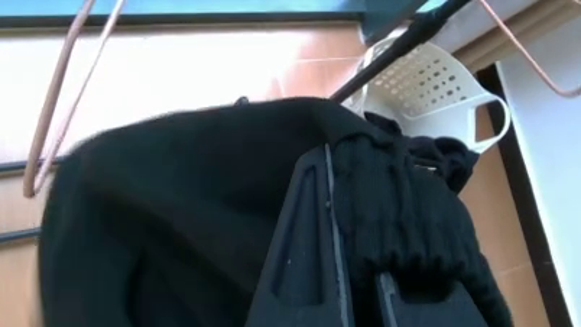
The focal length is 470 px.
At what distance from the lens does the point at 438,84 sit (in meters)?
1.387

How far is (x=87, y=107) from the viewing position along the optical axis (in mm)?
1220

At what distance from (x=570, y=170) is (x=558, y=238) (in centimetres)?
24.9

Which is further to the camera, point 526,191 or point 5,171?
point 526,191

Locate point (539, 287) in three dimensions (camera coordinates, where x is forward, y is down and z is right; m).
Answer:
(1.625, 0.443, 0.891)

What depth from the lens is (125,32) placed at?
130.5 cm

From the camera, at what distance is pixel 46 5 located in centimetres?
118.8

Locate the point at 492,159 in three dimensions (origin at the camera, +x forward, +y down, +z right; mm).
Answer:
(1719, -12, 748)

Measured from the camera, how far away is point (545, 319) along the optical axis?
159.2 centimetres

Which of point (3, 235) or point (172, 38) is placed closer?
point (3, 235)

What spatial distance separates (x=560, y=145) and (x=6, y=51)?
163.1 cm

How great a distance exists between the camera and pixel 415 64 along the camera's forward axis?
1.370 m

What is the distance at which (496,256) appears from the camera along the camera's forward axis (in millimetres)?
1598

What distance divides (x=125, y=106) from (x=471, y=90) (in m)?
0.950

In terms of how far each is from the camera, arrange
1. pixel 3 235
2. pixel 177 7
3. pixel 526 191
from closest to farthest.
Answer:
pixel 3 235 → pixel 177 7 → pixel 526 191

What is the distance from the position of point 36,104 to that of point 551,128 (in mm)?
1532

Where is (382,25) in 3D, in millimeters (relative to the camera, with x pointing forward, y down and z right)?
(1489, -433, 289)

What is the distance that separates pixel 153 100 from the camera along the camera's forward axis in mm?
1277

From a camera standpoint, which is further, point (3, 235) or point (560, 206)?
point (560, 206)

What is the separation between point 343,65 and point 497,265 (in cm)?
86.7

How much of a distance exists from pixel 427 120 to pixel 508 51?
329mm

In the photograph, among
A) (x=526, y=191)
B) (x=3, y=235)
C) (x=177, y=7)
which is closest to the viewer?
(x=3, y=235)

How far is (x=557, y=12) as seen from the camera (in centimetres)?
124.4
